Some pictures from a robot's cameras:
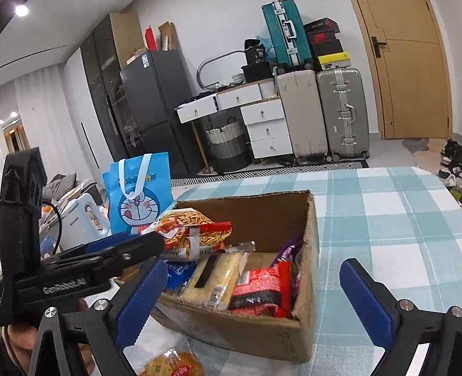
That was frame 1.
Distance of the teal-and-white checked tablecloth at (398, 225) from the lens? Somewhere near 268 mm.
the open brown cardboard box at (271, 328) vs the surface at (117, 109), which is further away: The surface at (117, 109) is further.
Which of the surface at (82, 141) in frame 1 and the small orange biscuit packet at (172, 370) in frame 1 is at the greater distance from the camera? The surface at (82, 141) in frame 1 is the farther one.
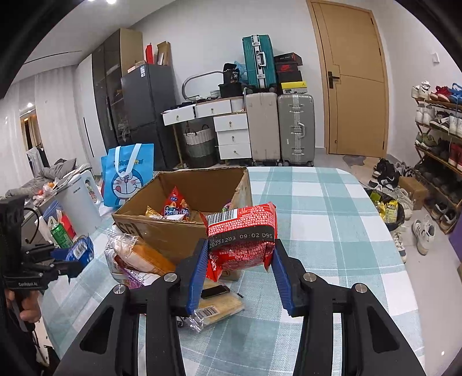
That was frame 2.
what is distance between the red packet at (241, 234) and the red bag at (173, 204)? 251 mm
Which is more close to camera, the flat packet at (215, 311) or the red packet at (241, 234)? The red packet is the nearer one.
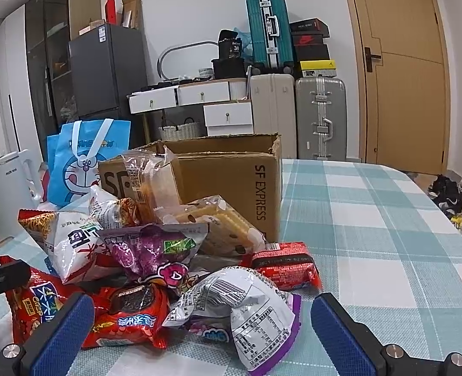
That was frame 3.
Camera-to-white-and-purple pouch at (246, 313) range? I'd estimate 161 mm.
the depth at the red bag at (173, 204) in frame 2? Estimated at 329 mm.
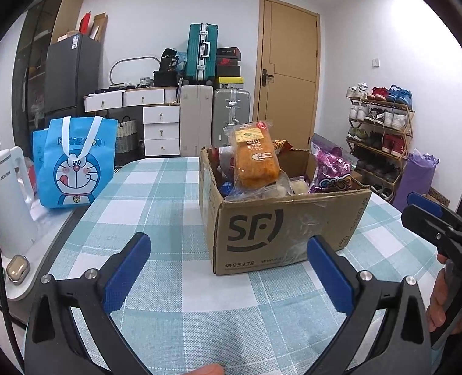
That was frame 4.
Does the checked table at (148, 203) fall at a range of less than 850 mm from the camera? Yes
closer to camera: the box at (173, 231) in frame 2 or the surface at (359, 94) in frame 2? the box at (173, 231) in frame 2
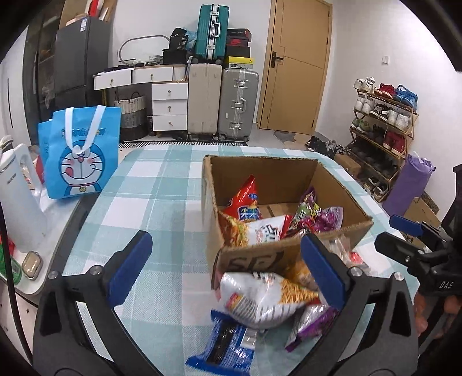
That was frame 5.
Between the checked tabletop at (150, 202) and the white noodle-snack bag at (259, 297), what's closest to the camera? The white noodle-snack bag, it seems.
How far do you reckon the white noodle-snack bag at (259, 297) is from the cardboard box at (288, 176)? Approximately 258 mm.
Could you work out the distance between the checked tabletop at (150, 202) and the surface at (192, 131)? Best guess: 1872 mm.
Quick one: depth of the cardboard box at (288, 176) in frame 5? Maybe 355 mm.
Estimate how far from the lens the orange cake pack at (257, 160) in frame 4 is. Maybe 207 mm.
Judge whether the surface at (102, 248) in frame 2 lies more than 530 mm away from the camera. No
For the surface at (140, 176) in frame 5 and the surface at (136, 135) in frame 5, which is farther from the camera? My answer is the surface at (136, 135) in frame 5.
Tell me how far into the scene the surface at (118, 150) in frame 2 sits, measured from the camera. Close to 639 mm.
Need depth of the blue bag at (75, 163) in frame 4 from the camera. It's 446 mm away.
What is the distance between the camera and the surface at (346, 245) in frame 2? Its depth is about 269 mm.
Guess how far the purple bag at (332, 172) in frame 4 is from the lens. Maybe 229 mm.
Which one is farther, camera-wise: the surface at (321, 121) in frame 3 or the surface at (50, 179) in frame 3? The surface at (321, 121) in frame 3, I'd say.
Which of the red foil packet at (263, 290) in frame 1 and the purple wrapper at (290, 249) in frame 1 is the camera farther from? It's the purple wrapper.
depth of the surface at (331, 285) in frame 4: I'd estimate 76 mm.
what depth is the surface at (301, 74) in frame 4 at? Depth: 2501 mm.
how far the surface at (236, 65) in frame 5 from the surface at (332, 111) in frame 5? Approximately 1785 mm.
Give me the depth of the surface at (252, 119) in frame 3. Roughly 1988 mm.
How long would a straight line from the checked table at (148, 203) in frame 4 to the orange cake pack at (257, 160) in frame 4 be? About 306 mm apart.
